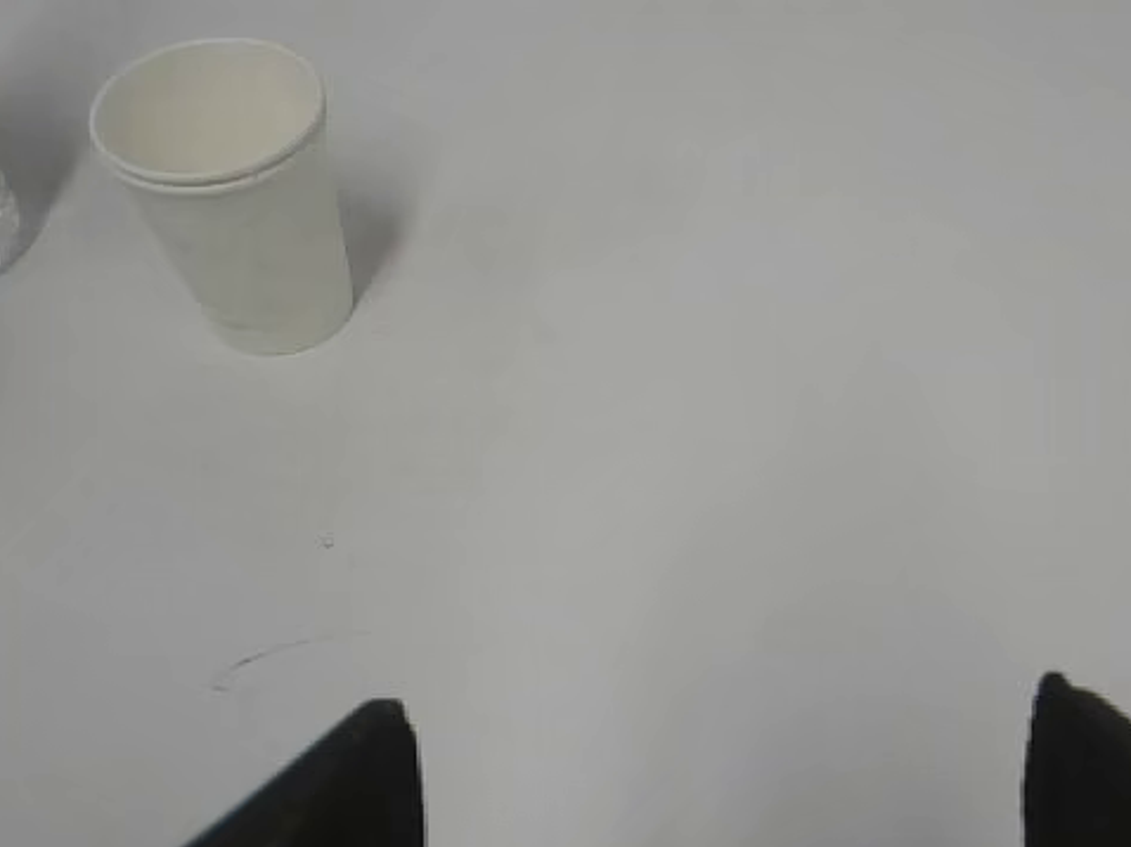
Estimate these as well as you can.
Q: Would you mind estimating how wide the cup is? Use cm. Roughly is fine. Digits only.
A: 7
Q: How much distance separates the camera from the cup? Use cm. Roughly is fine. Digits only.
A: 37
